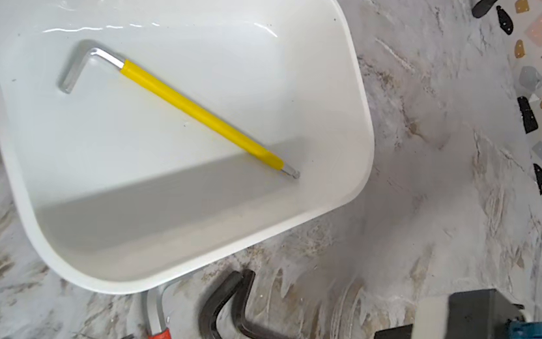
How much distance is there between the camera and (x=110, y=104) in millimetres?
279

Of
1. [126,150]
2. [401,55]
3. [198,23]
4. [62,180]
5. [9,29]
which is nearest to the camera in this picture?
[9,29]

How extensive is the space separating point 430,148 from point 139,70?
0.336 meters

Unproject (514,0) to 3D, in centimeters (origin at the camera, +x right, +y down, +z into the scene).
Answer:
(38.0, -24.6, 67.4)

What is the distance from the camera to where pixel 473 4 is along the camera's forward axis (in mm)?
591

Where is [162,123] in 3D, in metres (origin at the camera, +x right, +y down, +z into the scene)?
(-0.073, -0.029, 0.299)

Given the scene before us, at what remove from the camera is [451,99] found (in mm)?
526

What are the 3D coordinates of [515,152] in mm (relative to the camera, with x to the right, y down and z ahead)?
(347, -22, 615)

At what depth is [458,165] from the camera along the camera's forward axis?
52.1cm

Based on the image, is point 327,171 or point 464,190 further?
point 464,190

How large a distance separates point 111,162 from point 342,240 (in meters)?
0.210

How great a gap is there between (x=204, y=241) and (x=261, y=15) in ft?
0.545

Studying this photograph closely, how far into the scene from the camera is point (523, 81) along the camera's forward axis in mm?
694

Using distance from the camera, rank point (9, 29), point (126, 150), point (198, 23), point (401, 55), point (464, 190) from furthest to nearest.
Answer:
point (464, 190) > point (401, 55) > point (198, 23) > point (126, 150) > point (9, 29)

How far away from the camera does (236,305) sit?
0.316 meters

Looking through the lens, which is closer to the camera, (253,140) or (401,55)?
(253,140)

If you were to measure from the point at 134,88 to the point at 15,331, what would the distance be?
148 mm

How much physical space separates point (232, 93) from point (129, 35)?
0.083m

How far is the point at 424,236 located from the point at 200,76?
28.9 cm

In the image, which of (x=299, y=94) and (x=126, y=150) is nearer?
(x=126, y=150)

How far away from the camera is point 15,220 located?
0.804ft

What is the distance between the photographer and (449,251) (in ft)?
1.606

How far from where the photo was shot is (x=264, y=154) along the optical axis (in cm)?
33.5
